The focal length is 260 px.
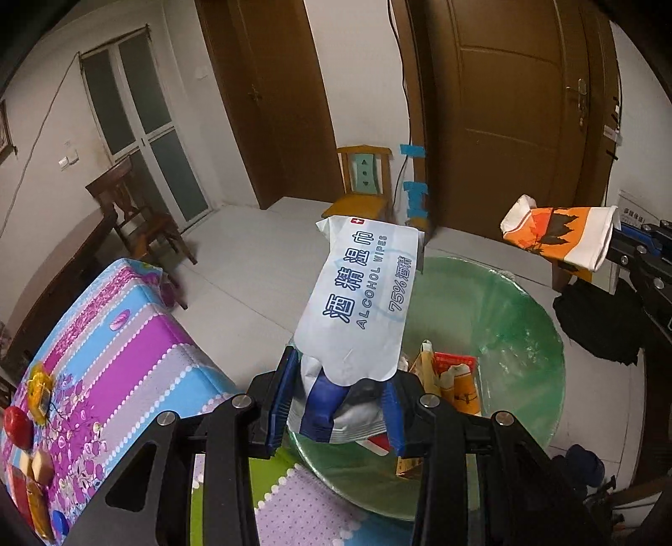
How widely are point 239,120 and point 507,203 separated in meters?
1.801

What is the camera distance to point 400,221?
131.3 centimetres

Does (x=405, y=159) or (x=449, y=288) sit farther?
(x=405, y=159)

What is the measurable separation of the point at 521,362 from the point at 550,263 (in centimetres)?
132.7

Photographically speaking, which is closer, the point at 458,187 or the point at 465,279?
the point at 465,279

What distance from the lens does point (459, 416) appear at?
66mm

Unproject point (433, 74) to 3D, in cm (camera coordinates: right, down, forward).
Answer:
(44.3, -95.7, 81.3)

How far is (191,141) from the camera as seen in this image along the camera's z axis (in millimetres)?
1777

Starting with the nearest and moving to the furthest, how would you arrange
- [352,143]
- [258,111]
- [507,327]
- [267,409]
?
[267,409], [507,327], [352,143], [258,111]

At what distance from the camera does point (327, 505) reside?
0.119 meters

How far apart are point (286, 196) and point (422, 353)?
203.9 centimetres

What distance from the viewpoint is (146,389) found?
195mm

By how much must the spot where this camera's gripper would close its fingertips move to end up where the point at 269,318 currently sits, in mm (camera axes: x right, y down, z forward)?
(-315, 117, 1062)

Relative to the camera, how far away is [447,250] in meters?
1.258

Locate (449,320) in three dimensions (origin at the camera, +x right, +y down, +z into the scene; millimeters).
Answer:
(136, 41, 287)

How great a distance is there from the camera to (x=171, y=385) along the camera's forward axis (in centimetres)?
19.7

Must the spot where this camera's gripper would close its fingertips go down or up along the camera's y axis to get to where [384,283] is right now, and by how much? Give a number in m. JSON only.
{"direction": "up", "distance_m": 0.036}

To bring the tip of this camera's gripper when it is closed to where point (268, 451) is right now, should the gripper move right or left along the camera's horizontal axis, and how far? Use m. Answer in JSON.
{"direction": "left", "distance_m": 0.019}

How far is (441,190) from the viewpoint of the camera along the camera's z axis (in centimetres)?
123.8

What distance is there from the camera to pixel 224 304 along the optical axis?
1.317 m

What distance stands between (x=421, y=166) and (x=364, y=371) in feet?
3.784

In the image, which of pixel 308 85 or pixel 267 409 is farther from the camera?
pixel 308 85

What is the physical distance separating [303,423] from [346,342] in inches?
1.70

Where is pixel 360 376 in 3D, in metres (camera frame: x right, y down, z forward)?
(0.009, 0.033, 0.092)

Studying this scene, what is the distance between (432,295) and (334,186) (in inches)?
61.60

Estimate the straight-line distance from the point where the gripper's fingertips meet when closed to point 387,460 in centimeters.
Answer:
14.7

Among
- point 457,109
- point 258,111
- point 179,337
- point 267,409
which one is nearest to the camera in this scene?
point 267,409
